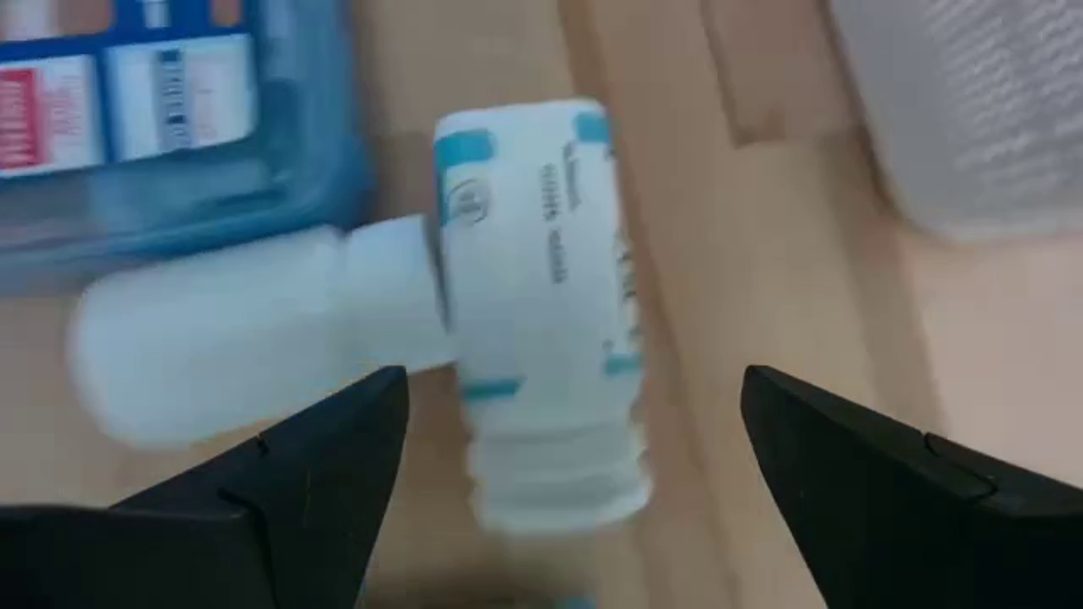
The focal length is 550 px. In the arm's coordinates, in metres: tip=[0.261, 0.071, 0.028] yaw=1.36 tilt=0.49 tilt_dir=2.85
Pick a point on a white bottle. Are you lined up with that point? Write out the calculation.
White bottle: at (544, 313)
Where the gripper would land: (591, 397)
Gap right in the image: about -0.010 m
Gap up in the image: about 0.015 m
Image right, in the arm's axes = (cos(yaw), sin(yaw)) = (cos(1.36), sin(1.36)) = (0.209, 0.978)
Image up, in the arm's axes = (-sin(yaw), cos(yaw)) = (-0.978, 0.209)
Move = gap right * image right + gap up * image up = -0.010 * (0.209, 0.978) + 0.015 * (-0.978, 0.209) = (-0.017, -0.007) m
Goal = tip + move = (0.261, 0.071) + (-0.017, -0.007) = (0.244, 0.064) m
Distance to move = sqrt((-0.017)^2 + (-0.007)^2) = 0.018 m
Lined up (within 0.02 m)? 0.018 < 0.02, so yes
